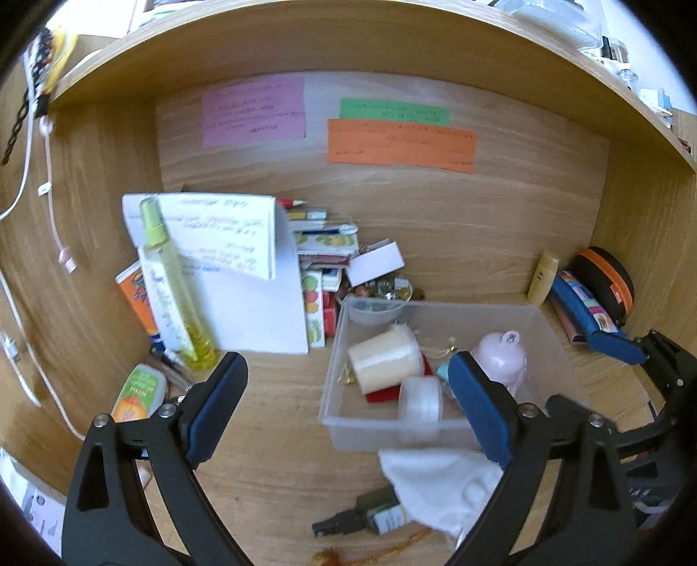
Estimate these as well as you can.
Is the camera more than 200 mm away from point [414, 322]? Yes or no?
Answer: Yes
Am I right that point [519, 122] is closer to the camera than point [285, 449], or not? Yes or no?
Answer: No
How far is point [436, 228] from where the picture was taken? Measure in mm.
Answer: 384 mm
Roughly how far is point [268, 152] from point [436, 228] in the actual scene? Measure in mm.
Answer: 265 mm
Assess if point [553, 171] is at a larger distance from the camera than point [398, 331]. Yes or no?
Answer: Yes
